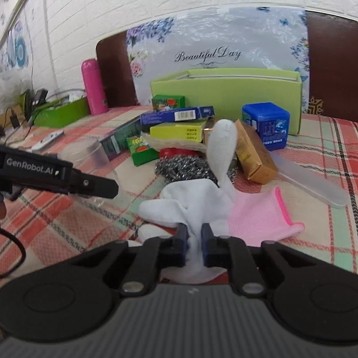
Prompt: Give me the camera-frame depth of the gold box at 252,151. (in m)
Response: Somewhere near 0.208m.

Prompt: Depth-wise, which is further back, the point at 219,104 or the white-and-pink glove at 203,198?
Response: The point at 219,104 sits farther back.

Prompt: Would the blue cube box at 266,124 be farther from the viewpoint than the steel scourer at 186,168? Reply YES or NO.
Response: YES.

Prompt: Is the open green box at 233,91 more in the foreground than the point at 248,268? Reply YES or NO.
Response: NO.

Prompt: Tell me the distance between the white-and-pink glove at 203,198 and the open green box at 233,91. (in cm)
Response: The distance is about 23.2cm.

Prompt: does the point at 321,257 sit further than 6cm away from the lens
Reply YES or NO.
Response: YES.

